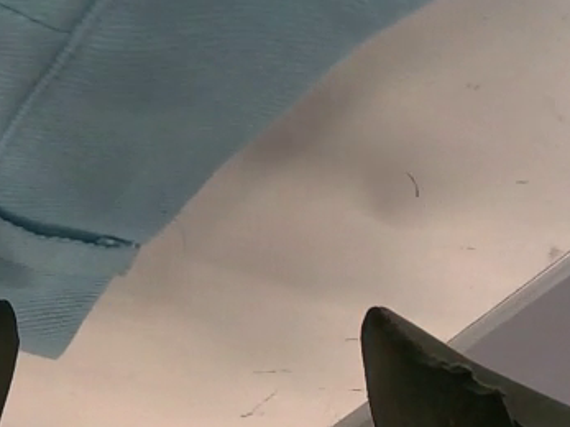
| closer: the point at (350, 215) or the point at (151, 419) | the point at (350, 215) |
| measured depth of the point at (216, 119) | 12.1 cm |
| depth reading for the point at (562, 243) | 18.2 cm |
| range the point at (357, 38) to the point at (151, 419) | 18.3 cm |
| Distance (the point at (350, 215), the point at (422, 132)) | 3.0 cm |
| the point at (260, 114) camera depth | 12.1 cm |
| the point at (422, 132)-the point at (357, 38) closer to camera | the point at (357, 38) |
